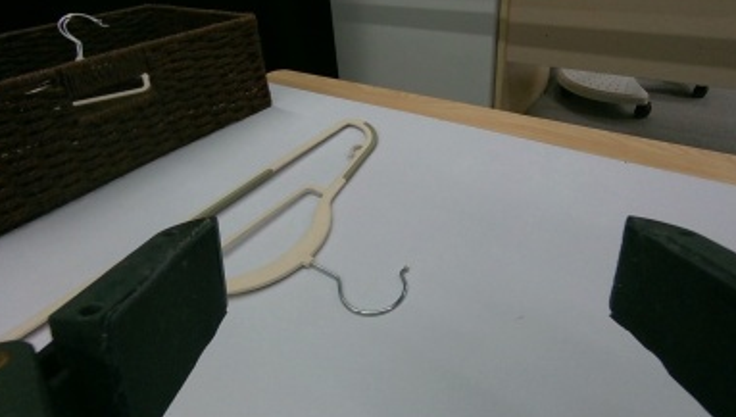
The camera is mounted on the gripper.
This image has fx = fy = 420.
Input: Pixel (179, 193) is less than 78 centimeters from camera, true?
[a] No [b] Yes
Output: [b]
Input: Pixel (154, 371) is less than 20 centimeters from camera, true?
[a] Yes [b] No
Output: [a]
Input: Pixel (187, 25) is less than 40 centimeters from camera, true?
[a] No [b] Yes
Output: [a]
Input: Pixel (610, 68) is less than 300 centimeters from camera, true?
[a] No [b] Yes
Output: [b]
Input: Pixel (587, 87) is less than 70 centimeters from camera, true?
[a] Yes [b] No
Output: [b]
Input: Pixel (725, 350) is less than 20 centimeters from camera, true?
[a] Yes [b] No
Output: [a]
Input: I want to know how far pixel (221, 68) is from the camera.
[a] 100.3 centimeters [b] 50.5 centimeters
Output: [b]
Input: Distance, pixel (725, 350) to pixel (610, 68)?
[a] 146.9 centimeters [b] 85.6 centimeters
Output: [a]
